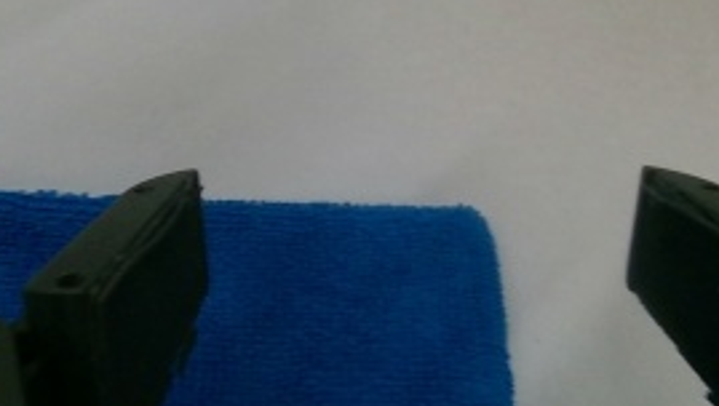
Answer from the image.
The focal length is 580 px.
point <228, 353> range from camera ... 13 centimeters.
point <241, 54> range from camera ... 17 centimeters.
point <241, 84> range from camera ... 17 centimeters.
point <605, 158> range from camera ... 16 centimeters.
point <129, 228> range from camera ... 8 centimeters.
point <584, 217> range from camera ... 15 centimeters.
